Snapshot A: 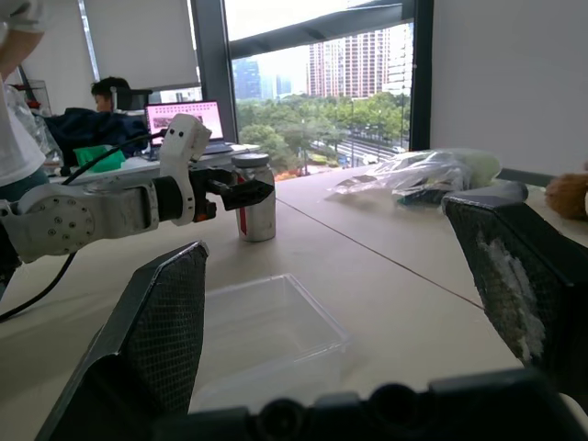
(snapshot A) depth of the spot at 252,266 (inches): 16
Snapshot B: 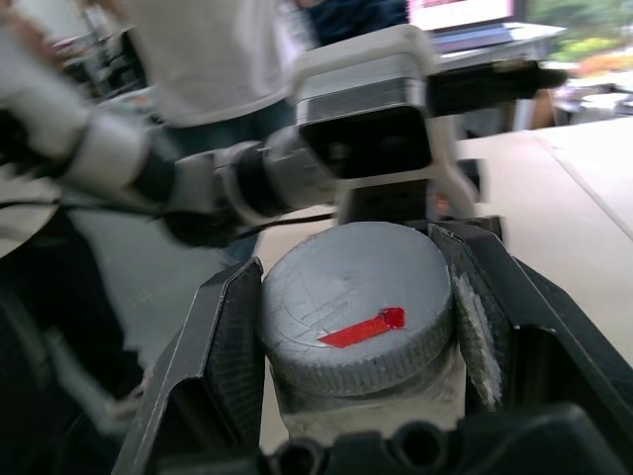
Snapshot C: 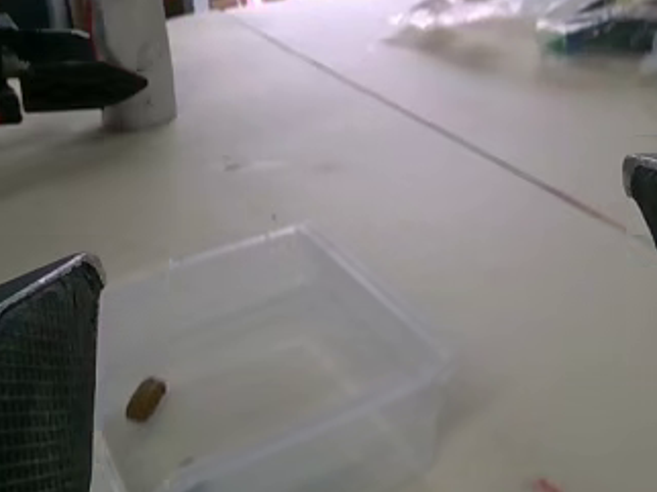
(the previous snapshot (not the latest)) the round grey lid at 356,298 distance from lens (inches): 3
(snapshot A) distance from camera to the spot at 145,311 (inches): 3
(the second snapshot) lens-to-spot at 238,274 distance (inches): 4
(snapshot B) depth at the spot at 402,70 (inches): 5
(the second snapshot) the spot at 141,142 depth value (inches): 11
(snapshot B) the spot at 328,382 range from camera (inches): 3
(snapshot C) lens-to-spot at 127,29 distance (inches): 19
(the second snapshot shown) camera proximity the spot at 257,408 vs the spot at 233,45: spot at 257,408
